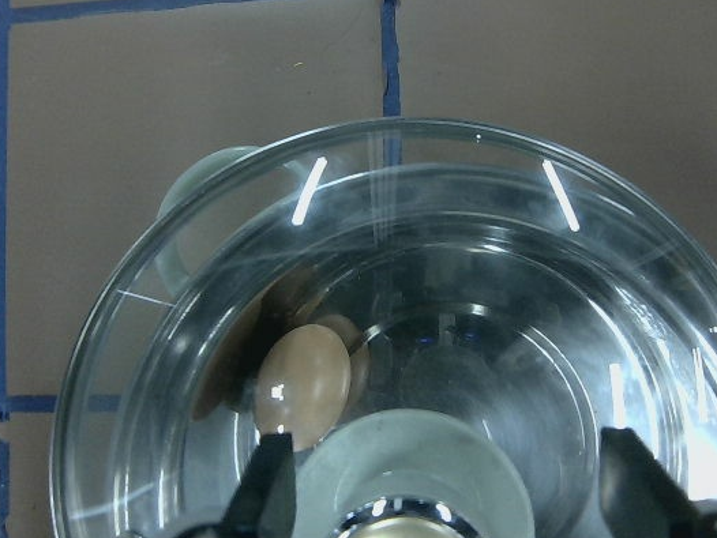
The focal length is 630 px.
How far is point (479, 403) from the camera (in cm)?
30.3
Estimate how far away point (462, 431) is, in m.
0.211
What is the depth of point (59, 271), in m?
0.377
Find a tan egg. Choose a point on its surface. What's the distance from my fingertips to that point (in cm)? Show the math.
Where the fingertips would meet: at (443, 454), depth: about 16.0 cm
Tan egg: at (304, 376), depth: about 28.0 cm
Ahead = object depth - fingertip depth = 28.0 - 16.0 = 12.0 cm
Right of the fingertips: about -5.2 cm
Down from the fingertips: about 0.9 cm
Straight-line distance = sqrt(ahead^2 + right^2 + down^2) = sqrt(12.0^2 + (-5.2)^2 + 0.9^2) = 13.1 cm
